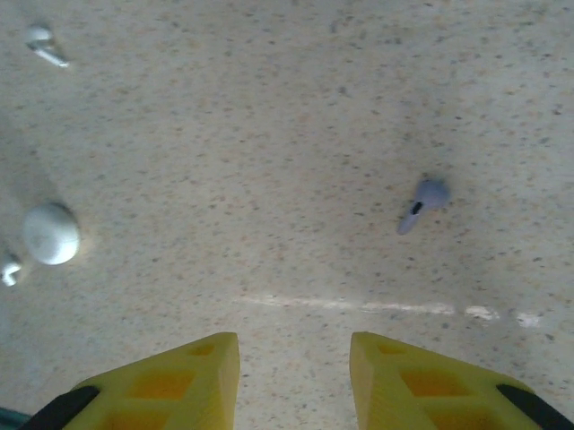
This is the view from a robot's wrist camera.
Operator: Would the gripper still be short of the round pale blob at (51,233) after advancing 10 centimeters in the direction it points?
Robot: Yes.
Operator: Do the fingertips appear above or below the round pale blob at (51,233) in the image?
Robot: The fingertips appear below the round pale blob at (51,233) in the image.
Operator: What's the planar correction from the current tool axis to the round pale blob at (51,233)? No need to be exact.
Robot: It's 19 centimeters to the left and 6 centimeters down.
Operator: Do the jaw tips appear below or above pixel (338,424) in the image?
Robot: In the image, the jaw tips are above pixel (338,424).
